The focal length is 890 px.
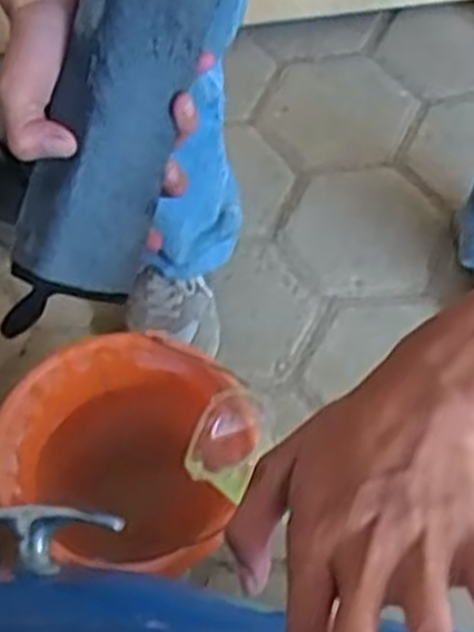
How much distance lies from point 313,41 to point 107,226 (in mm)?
870

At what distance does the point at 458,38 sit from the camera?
126.5 cm

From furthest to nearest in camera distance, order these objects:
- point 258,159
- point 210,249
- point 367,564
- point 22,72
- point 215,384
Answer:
point 258,159, point 210,249, point 215,384, point 22,72, point 367,564

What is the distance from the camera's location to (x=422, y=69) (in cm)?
125.0

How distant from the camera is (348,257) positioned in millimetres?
1097

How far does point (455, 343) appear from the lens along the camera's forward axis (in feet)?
1.213

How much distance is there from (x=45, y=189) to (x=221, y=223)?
0.541m

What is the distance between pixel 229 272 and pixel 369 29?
0.449 metres

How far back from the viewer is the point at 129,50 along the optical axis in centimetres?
47.0

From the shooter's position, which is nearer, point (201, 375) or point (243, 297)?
point (201, 375)

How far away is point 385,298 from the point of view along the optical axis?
106.3 cm

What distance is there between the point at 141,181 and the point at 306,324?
564 millimetres

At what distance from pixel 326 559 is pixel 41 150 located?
25.9cm

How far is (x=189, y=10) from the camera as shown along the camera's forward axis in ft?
1.588

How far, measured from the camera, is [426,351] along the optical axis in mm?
374

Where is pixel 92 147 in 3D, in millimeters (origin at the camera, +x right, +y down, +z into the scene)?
(-76, -88, 468)

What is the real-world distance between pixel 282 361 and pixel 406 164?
1.098 feet

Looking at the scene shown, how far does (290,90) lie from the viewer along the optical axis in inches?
48.50

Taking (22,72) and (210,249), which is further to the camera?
(210,249)

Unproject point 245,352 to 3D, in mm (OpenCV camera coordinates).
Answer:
(9, 42, 1029)

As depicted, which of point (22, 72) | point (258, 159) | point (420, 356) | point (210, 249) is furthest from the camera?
point (258, 159)

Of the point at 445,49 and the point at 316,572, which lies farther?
the point at 445,49

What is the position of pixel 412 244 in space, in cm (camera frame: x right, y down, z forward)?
(21.4, -8.7, 110.1)
